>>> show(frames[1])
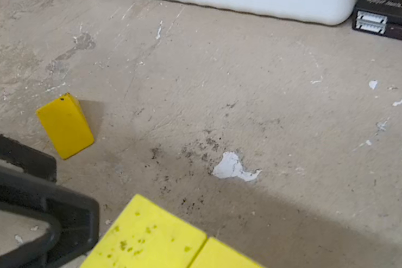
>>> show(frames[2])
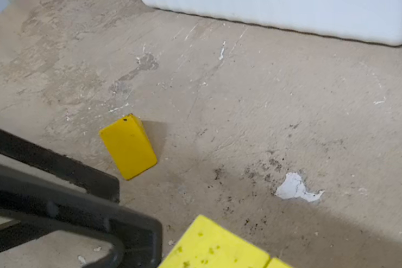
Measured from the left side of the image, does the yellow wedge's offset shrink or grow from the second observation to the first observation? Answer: shrink
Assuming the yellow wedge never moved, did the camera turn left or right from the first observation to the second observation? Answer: left
